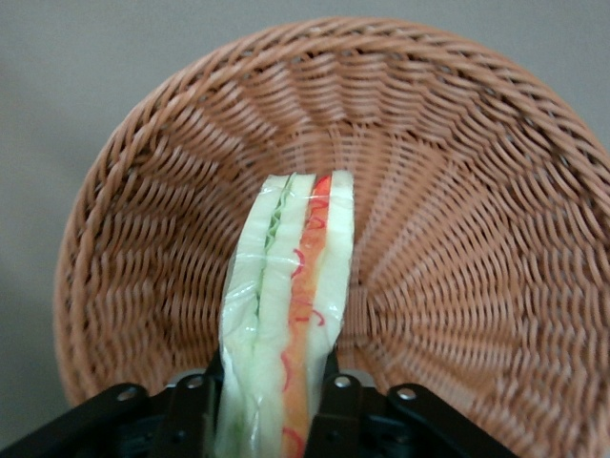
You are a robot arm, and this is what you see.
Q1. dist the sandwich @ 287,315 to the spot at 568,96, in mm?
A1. 211 mm

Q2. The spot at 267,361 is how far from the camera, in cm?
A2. 13.0 cm

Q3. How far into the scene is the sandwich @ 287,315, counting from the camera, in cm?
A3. 13.9 cm

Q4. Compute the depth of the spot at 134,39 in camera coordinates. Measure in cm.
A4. 21.8 cm

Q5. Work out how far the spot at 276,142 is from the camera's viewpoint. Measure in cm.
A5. 21.2 cm

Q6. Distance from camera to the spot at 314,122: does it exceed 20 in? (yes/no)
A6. no

